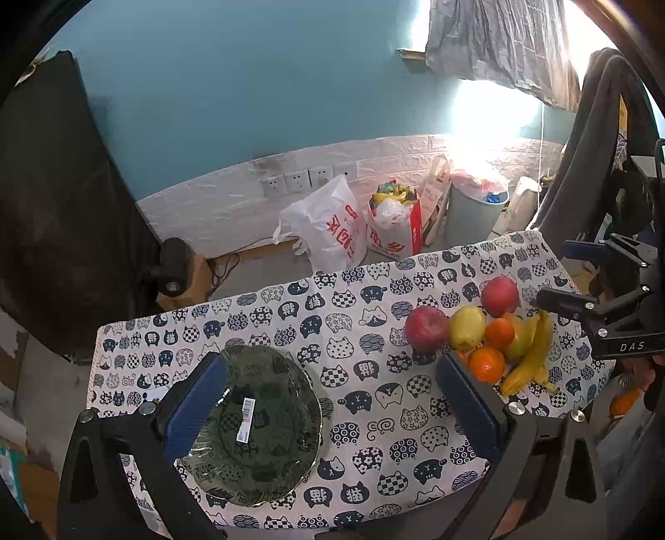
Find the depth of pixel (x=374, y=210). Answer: 31.0 inches
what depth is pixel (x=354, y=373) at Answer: 13.9 inches
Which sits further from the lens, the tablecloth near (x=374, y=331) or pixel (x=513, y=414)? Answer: the tablecloth near (x=374, y=331)
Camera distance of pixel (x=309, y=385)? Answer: 13.8 inches
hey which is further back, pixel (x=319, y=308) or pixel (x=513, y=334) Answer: pixel (x=319, y=308)
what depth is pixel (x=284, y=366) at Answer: 14.9 inches
